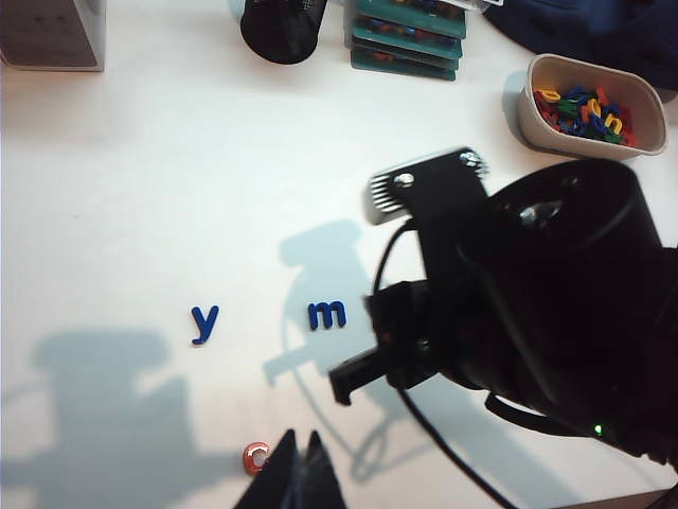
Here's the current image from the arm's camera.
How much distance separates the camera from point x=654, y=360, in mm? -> 154 millimetres
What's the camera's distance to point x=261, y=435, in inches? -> 16 inches
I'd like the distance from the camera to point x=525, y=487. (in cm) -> 44 centimetres
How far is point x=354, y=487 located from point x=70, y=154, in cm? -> 38 centimetres
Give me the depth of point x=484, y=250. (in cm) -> 17 centimetres
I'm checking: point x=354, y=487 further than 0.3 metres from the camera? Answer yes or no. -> Yes
